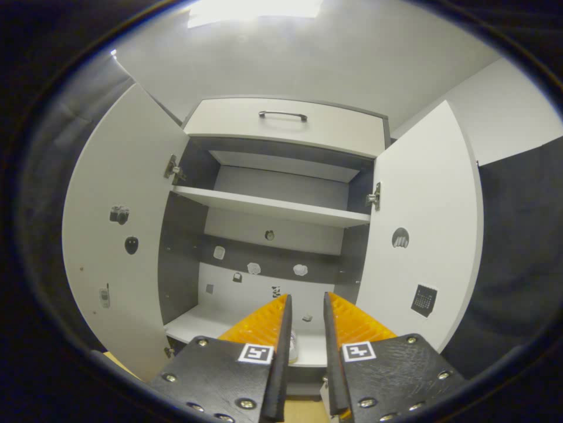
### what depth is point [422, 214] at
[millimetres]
202 millimetres

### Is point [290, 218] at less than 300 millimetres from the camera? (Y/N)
N

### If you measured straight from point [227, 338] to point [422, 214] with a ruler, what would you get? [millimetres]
263 millimetres

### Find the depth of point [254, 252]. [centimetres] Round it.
64 centimetres

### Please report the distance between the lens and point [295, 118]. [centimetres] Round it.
41 centimetres

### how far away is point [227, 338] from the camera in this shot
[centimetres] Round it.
8 centimetres

